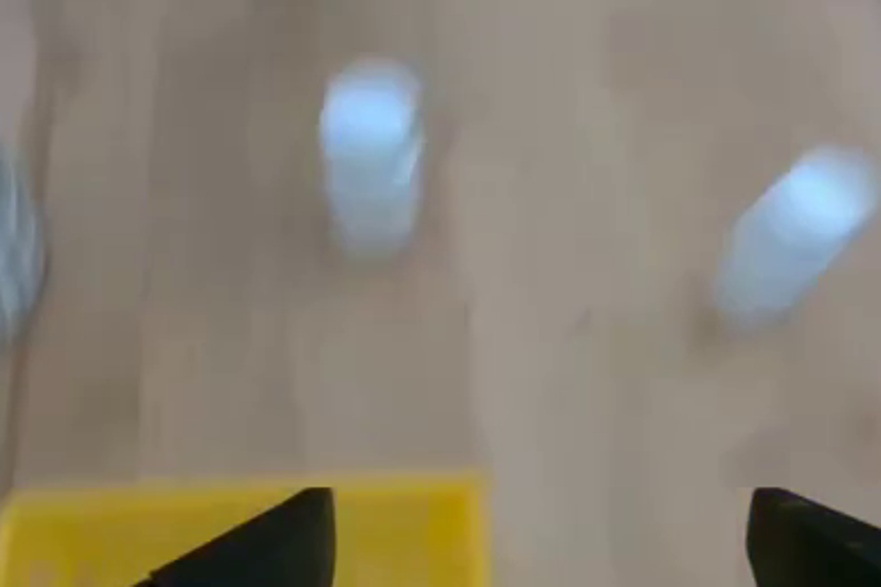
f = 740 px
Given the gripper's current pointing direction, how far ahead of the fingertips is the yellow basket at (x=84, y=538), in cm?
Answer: 13.9 cm
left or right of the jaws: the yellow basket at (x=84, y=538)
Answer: Left
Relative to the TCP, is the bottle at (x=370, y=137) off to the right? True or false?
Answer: False
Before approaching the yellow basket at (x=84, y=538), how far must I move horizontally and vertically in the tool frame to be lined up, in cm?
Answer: Left: 15.3 cm / down: 9.1 cm
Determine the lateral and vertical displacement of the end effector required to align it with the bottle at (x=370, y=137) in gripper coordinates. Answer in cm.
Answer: Left: 4.9 cm / up: 4.8 cm
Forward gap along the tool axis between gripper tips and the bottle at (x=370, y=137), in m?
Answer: 0.206 m
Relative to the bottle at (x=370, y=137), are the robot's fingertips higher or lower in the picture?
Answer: Lower
